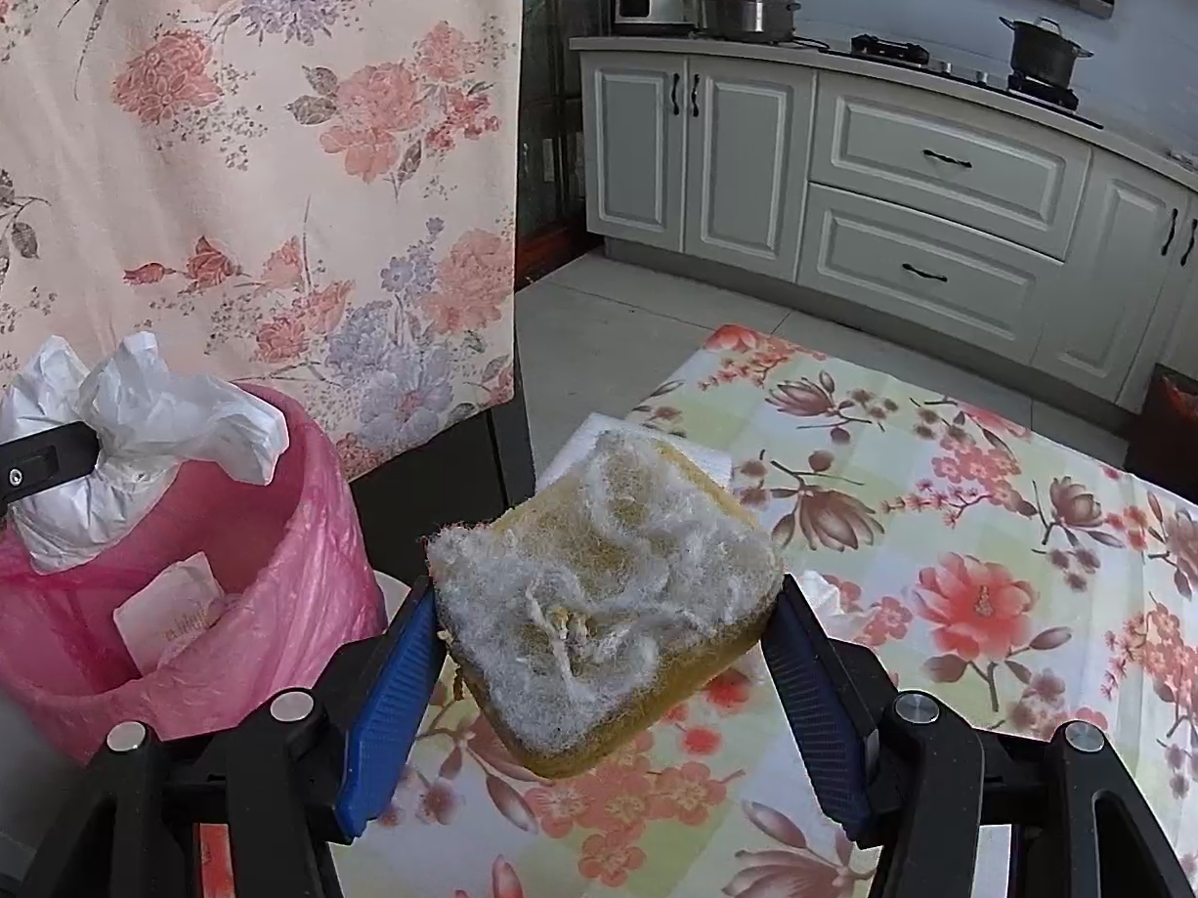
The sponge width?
0.060 metres

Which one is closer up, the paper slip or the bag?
The bag

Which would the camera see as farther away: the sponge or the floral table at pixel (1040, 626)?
The floral table

